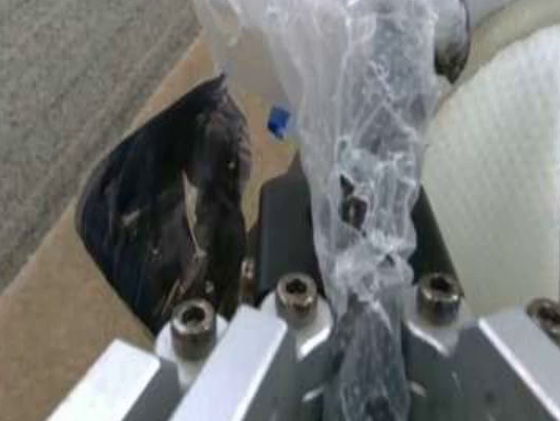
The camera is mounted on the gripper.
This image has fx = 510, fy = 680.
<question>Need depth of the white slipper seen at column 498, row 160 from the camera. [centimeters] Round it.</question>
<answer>approximately 15 cm</answer>
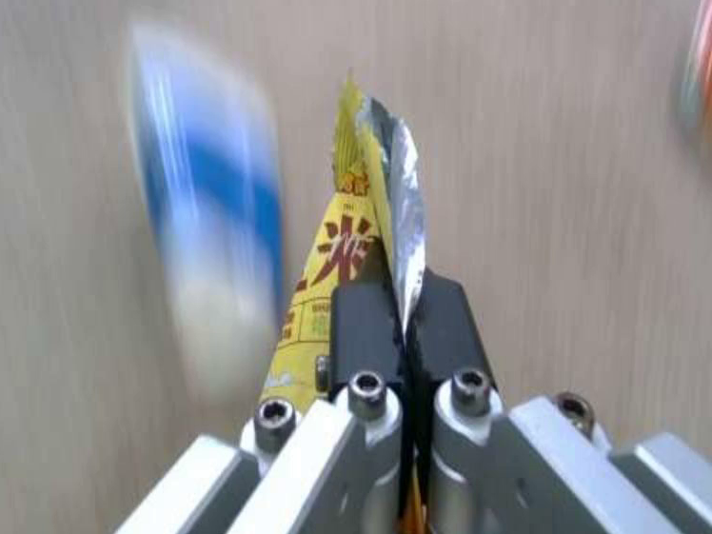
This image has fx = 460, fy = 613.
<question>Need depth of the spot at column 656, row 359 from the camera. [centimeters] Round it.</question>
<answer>approximately 23 cm</answer>
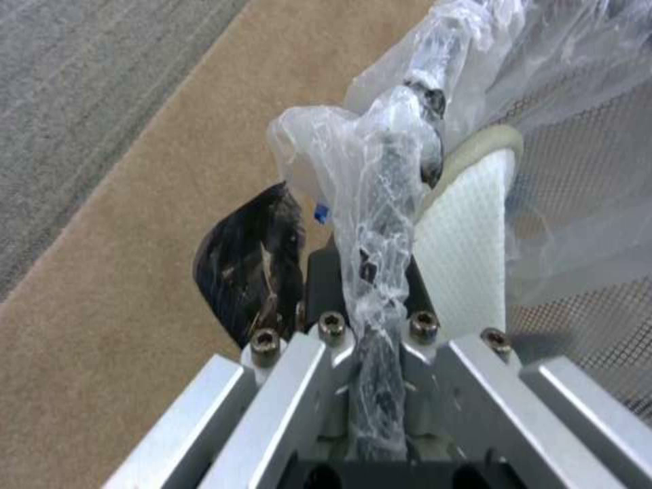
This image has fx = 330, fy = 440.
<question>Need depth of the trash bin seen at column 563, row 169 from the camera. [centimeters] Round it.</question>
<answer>approximately 18 cm</answer>
